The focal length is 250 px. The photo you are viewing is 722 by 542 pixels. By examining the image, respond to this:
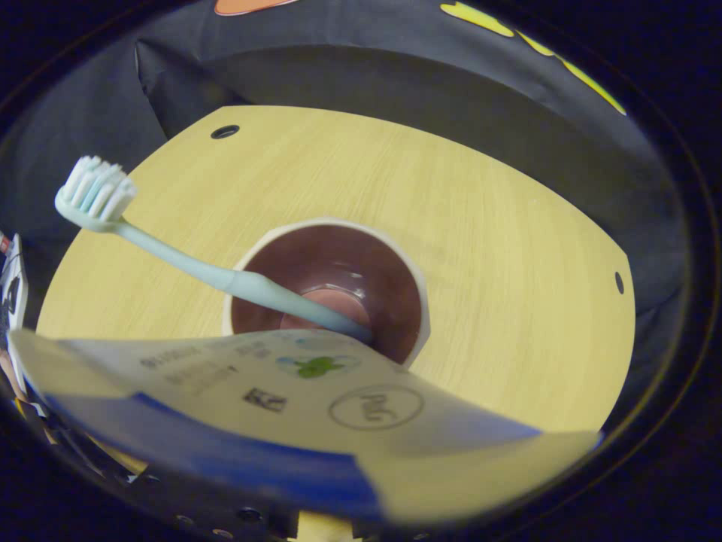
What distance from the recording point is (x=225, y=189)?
0.926 feet

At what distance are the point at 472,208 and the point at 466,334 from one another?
0.207 m

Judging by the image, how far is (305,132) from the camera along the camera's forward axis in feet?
1.179

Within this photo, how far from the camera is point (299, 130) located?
0.361 m

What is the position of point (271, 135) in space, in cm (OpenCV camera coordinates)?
(-15.1, -28.1, 34.9)

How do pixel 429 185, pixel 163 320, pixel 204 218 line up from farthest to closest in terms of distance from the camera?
pixel 429 185 > pixel 204 218 > pixel 163 320

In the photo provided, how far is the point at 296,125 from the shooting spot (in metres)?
0.368

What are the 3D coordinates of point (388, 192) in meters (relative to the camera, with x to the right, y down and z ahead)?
(0.040, -0.121, 0.312)

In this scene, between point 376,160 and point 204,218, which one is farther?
point 376,160

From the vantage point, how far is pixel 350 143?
1.157 ft

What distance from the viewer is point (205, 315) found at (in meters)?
0.209

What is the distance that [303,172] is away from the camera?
0.307 metres

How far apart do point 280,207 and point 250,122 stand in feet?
0.984

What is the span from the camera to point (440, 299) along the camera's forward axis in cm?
25.7

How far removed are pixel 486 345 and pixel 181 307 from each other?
349 millimetres

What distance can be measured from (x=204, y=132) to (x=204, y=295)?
42.5 centimetres

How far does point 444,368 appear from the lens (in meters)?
0.225

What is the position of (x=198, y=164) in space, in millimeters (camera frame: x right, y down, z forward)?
(-271, -215, 306)

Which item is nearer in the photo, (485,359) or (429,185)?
(485,359)

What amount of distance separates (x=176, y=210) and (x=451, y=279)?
1.269ft

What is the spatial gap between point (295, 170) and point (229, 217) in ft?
0.400

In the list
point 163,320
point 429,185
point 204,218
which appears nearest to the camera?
point 163,320

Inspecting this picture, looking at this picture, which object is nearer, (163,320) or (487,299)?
(163,320)
